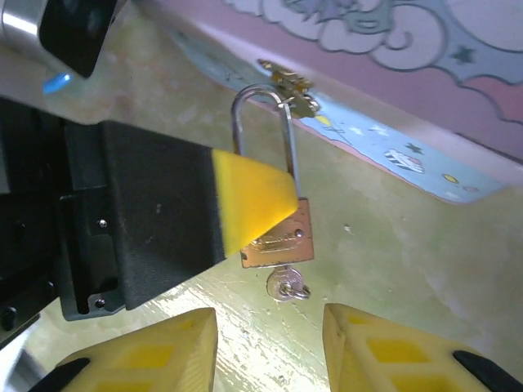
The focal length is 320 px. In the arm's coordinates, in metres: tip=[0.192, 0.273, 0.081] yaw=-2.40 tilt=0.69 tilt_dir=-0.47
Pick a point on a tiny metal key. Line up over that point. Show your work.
Tiny metal key: at (286, 286)
Going straight down, the gripper lands at: (299, 302)
Gap right in the picture ~ -0.005 m
Gap up in the picture ~ 0.008 m
Picture right, in the arm's axes = (cos(yaw), sin(yaw)) = (cos(-2.40), sin(-2.40)) = (-0.737, -0.675)
Picture up, in the arm's axes = (-sin(yaw), cos(yaw)) = (0.675, -0.737)
Move = gap right * picture right + gap up * picture up = -0.005 * (-0.737, -0.675) + 0.008 * (0.675, -0.737) = (0.009, -0.003) m
Target = tip + move = (0.192, 0.273) + (0.009, -0.003) = (0.201, 0.270) m
Distance to move = sqrt(0.009**2 + (-0.003)**2) = 0.009 m
Already lined up (within 0.02 m)? 0.009 < 0.02, so yes
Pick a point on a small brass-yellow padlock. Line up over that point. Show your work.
Small brass-yellow padlock: at (280, 243)
Going straight down, the gripper lands at: (299, 302)
Gap right in the picture ~ -0.005 m
Gap up in the picture ~ 0.025 m
Picture right, in the arm's axes = (cos(yaw), sin(yaw)) = (cos(-2.40), sin(-2.40)) = (-0.737, -0.675)
Picture up, in the arm's axes = (-sin(yaw), cos(yaw)) = (0.675, -0.737)
Move = gap right * picture right + gap up * picture up = -0.005 * (-0.737, -0.675) + 0.025 * (0.675, -0.737) = (0.021, -0.015) m
Target = tip + move = (0.192, 0.273) + (0.021, -0.015) = (0.213, 0.258) m
Distance to move = sqrt(0.021**2 + (-0.015)**2) = 0.026 m
Already lined up (within 0.02 m)? 0.026 >= 0.02, so no
